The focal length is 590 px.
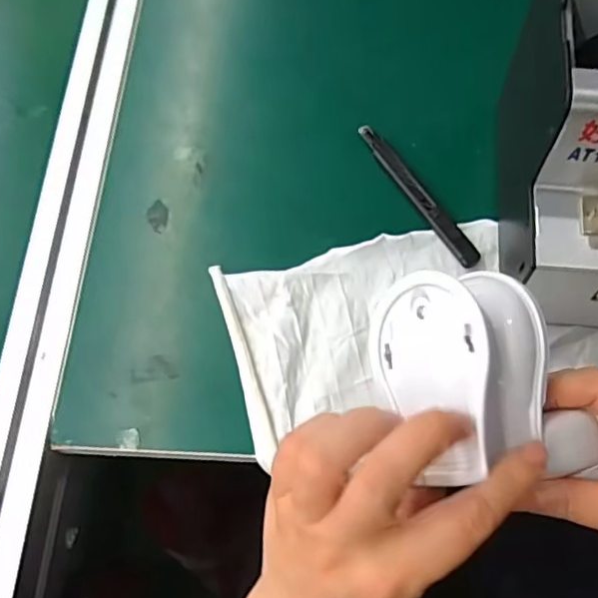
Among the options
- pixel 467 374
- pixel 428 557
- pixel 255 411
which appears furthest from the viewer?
pixel 255 411

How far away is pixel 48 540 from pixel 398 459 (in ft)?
0.95

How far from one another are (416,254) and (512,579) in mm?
325

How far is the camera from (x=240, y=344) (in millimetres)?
398

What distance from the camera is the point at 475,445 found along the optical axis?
0.22 metres

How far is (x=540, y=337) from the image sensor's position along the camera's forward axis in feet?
0.81

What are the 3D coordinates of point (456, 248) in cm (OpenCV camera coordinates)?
(11.4, -3.3, 41.9)

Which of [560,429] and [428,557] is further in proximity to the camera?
[560,429]

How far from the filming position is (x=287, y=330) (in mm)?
405

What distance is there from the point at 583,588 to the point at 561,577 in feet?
0.07

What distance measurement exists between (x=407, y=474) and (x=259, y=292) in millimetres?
240

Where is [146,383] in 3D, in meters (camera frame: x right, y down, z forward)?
(-0.167, 0.102, 0.683)

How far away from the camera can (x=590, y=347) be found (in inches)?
15.08

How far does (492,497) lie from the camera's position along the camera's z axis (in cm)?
21.1

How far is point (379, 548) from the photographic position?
0.696 ft

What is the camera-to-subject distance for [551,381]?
26.3 centimetres

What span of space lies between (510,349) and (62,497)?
0.32 m

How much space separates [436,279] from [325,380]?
165 millimetres

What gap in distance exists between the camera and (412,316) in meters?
0.25

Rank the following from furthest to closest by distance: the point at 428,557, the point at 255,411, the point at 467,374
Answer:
the point at 255,411 → the point at 467,374 → the point at 428,557

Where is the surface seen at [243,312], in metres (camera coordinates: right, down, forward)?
(-0.036, 0.014, 0.416)

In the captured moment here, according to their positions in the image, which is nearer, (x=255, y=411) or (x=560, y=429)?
(x=560, y=429)
